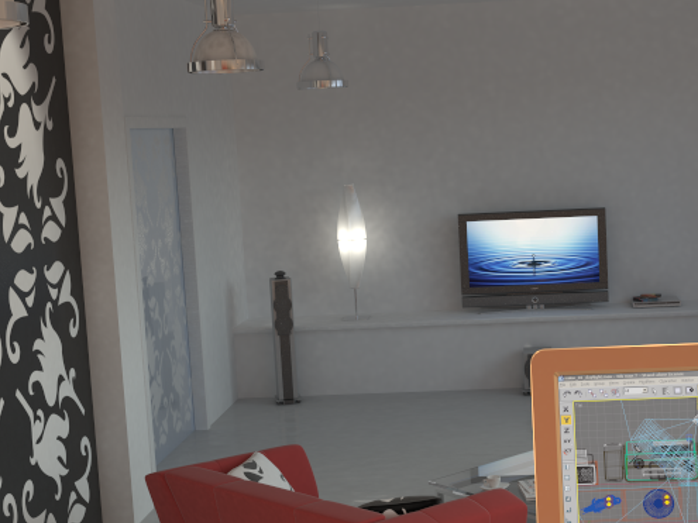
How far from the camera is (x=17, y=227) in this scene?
6859 millimetres

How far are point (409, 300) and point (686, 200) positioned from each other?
9.05 ft

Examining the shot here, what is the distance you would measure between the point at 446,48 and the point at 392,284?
2.26 meters

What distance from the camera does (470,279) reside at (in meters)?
11.5

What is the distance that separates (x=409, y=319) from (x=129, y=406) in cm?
399

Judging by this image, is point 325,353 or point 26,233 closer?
point 26,233

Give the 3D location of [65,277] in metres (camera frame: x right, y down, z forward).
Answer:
(-1.65, 0.09, 7.51)

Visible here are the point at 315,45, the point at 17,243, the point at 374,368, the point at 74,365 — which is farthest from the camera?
the point at 374,368

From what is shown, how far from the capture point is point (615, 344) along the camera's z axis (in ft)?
36.2

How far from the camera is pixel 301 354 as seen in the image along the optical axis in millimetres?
11461

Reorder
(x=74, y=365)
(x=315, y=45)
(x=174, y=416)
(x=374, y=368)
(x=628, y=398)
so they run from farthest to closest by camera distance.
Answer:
1. (x=374, y=368)
2. (x=174, y=416)
3. (x=315, y=45)
4. (x=74, y=365)
5. (x=628, y=398)

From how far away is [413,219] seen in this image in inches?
464

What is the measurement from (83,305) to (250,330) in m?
3.75

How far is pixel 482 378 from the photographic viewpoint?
36.9 ft

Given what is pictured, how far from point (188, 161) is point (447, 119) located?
2.68m

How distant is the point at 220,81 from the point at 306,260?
1.86 metres

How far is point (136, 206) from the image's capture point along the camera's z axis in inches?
361

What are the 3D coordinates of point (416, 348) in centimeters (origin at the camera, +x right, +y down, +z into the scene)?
(61, 79, 1130)

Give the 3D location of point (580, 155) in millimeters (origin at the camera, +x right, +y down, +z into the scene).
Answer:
(2149, -985, 11493)

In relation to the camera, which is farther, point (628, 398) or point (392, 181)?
point (392, 181)

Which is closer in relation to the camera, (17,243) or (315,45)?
(17,243)

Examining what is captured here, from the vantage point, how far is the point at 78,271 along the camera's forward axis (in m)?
7.71

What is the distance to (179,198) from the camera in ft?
33.6
